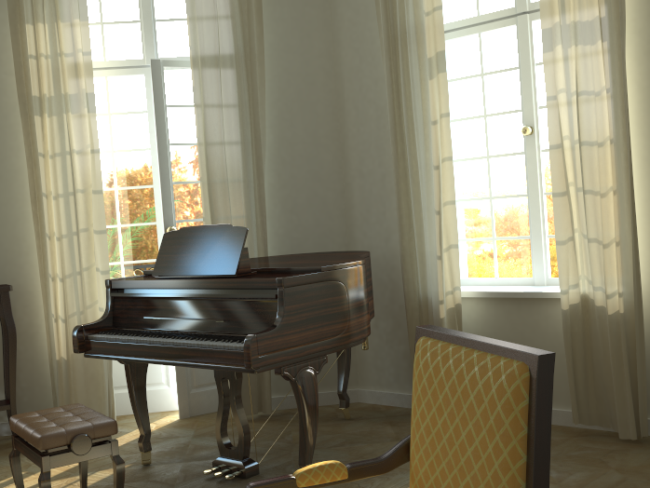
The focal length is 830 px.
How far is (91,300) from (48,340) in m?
0.41

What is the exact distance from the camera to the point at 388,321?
240 inches

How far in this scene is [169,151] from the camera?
622 centimetres

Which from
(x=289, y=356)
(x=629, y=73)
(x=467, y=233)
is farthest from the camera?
(x=467, y=233)

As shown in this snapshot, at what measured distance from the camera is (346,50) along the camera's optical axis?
6.16 meters

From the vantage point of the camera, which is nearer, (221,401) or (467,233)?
(221,401)

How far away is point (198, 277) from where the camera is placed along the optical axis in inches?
180

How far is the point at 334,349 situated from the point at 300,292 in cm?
42

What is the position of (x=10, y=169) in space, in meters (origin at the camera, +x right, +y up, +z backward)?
(-2.30, 0.54, -6.13)

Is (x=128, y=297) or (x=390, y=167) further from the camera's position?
(x=390, y=167)

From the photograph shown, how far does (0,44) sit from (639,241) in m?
4.64

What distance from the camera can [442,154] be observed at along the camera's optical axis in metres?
5.45

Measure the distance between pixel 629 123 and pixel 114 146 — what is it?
3.82 metres

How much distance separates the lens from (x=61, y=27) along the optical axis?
5947mm

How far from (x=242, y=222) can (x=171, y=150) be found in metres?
0.78

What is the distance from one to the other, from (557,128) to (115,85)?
3436 millimetres

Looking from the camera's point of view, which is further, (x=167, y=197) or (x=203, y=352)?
(x=167, y=197)

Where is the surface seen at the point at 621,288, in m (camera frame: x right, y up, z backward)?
(1.70, -0.25, -4.69)

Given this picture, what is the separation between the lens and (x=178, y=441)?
220 inches

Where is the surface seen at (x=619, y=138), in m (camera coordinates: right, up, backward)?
(1.69, 0.61, -4.69)

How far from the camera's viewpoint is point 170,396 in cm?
655

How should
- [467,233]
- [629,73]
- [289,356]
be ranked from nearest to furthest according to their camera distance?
[289,356]
[629,73]
[467,233]

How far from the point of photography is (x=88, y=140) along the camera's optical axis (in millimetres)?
6056
